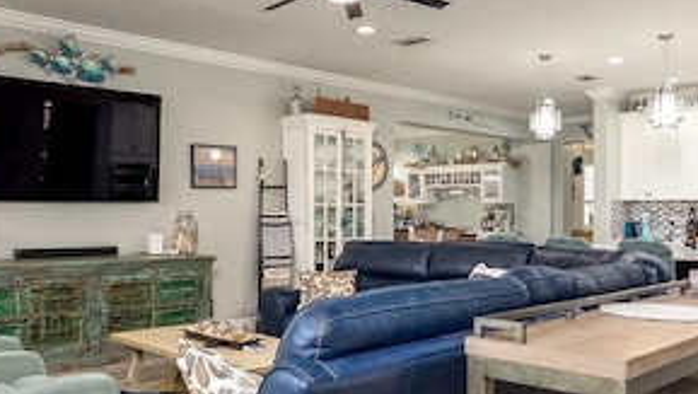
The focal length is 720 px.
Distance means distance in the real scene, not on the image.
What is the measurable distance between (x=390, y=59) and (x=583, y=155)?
555cm

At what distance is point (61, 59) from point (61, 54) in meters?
0.04

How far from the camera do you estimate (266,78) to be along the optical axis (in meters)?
6.88

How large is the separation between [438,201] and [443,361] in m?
10.3

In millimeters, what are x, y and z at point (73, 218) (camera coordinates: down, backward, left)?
(172, -5491, 2149)

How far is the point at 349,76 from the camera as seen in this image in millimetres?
7525

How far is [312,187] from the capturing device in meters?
6.76

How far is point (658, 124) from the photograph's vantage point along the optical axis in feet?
18.6

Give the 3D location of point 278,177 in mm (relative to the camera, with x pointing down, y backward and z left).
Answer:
(-180, -6925, 687)

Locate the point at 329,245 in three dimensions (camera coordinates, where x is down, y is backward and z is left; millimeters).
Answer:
(478, -7003, 200)

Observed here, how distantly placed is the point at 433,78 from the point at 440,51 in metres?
1.29

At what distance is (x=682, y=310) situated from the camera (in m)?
2.21

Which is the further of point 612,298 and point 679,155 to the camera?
point 679,155

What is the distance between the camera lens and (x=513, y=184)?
11.4 meters

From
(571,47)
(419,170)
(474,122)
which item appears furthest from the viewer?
(419,170)

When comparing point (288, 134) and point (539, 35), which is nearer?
point (539, 35)

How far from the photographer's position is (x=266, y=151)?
22.5ft

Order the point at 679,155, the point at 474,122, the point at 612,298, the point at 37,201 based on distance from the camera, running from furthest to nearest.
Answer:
the point at 474,122
the point at 679,155
the point at 37,201
the point at 612,298

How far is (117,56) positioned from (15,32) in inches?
31.8

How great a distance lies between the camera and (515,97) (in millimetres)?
9068

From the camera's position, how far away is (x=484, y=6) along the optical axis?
197 inches

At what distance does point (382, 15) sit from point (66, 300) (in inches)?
119

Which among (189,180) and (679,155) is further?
(679,155)
